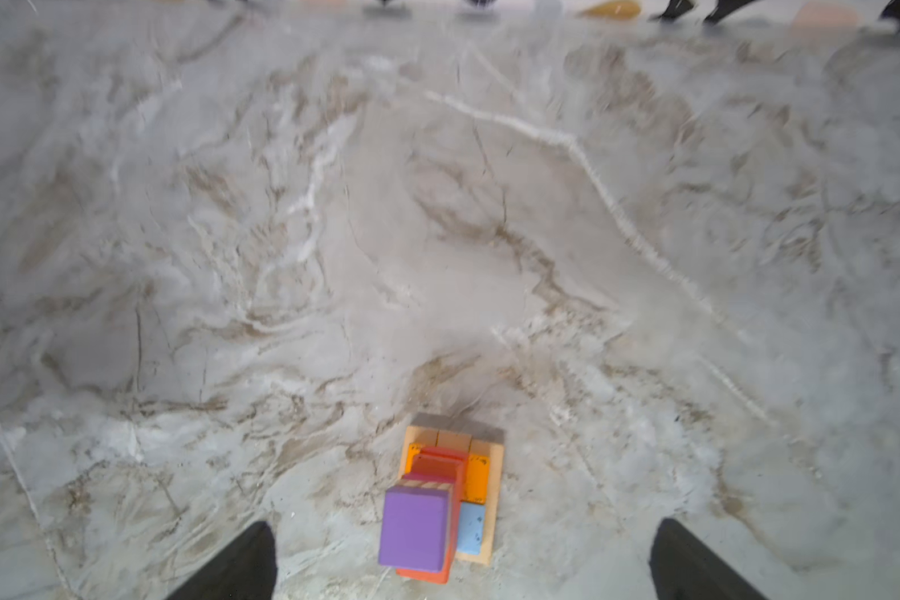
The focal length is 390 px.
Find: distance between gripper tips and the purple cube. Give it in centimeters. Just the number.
9.2
